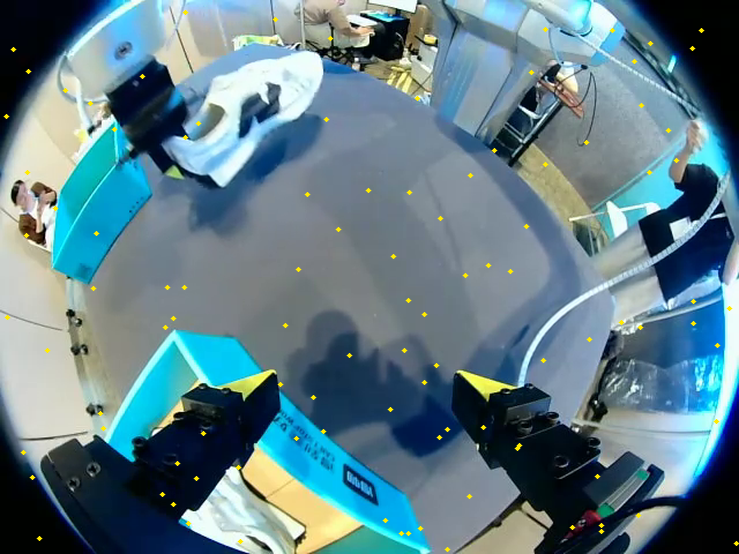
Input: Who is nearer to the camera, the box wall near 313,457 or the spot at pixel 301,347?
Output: the box wall near 313,457
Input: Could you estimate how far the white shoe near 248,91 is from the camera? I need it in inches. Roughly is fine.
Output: approx. 9in
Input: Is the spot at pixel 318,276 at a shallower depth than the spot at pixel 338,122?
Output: yes
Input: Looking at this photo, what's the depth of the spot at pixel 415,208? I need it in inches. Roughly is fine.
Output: approx. 16in
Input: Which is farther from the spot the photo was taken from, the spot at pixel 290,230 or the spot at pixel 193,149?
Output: the spot at pixel 290,230
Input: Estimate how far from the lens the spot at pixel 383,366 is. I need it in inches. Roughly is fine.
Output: approx. 13in
